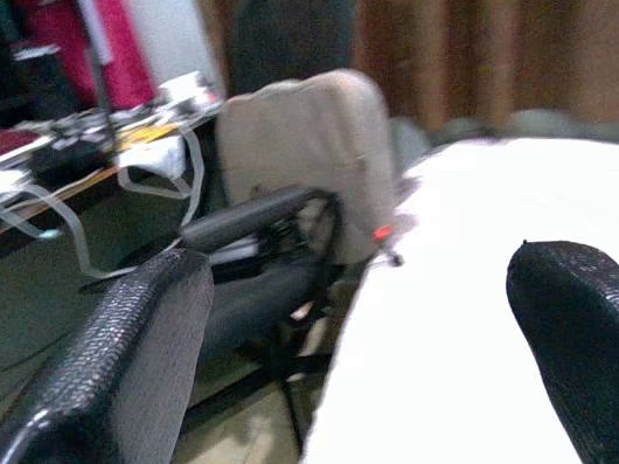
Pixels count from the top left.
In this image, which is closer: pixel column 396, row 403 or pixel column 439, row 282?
pixel column 396, row 403
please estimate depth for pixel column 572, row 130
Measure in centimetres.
97.8
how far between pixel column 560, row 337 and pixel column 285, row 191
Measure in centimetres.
67.3
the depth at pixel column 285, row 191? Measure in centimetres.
74.5
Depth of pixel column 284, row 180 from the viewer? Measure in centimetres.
87.0
